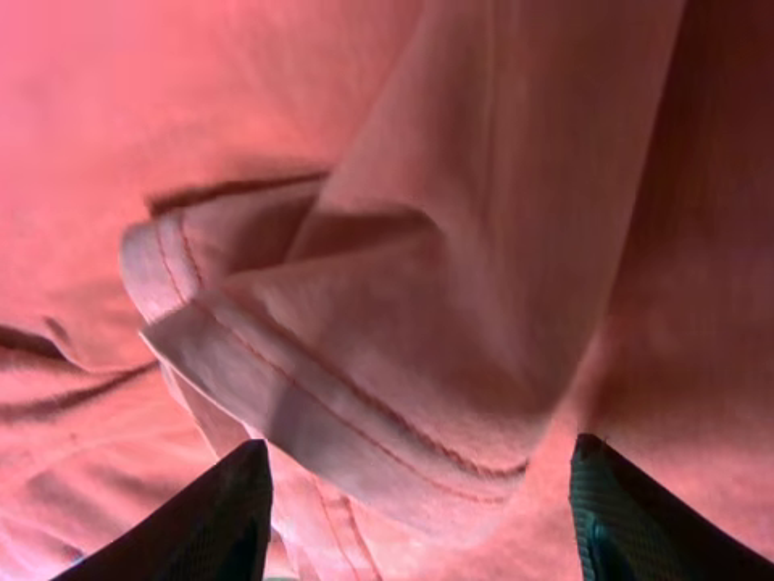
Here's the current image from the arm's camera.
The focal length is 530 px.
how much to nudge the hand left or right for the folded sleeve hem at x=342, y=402 left by 1.4 cm
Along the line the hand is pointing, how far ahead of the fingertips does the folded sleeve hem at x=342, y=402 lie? about 0.9 cm
